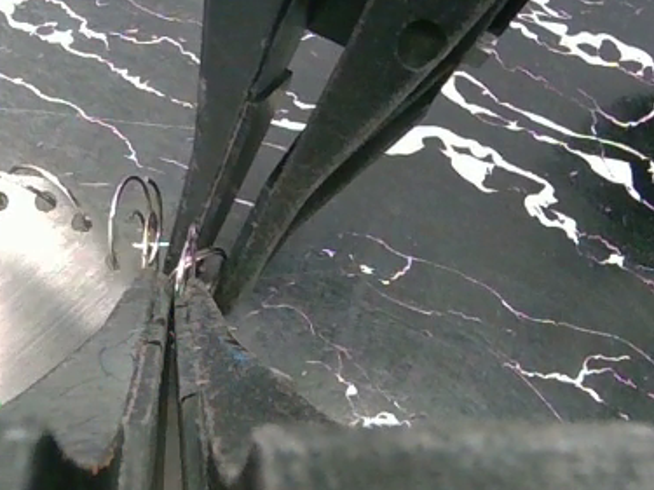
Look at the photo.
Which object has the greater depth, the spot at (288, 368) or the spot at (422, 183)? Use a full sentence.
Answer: Measured from the camera, the farther of the spot at (288, 368) and the spot at (422, 183) is the spot at (422, 183).
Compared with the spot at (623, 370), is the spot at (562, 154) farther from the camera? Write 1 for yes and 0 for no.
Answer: 1
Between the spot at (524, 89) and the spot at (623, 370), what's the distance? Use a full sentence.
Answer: The distance of the spot at (524, 89) from the spot at (623, 370) is about 12.7 centimeters.
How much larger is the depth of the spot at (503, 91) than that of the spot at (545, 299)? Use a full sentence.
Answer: Subtracting the depth of the spot at (545, 299) from that of the spot at (503, 91) gives 5.7 centimeters.
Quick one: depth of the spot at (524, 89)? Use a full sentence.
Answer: The depth of the spot at (524, 89) is 33.8 centimeters.
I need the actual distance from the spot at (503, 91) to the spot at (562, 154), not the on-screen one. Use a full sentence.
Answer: Between the spot at (503, 91) and the spot at (562, 154), the distance is 3.6 centimeters.
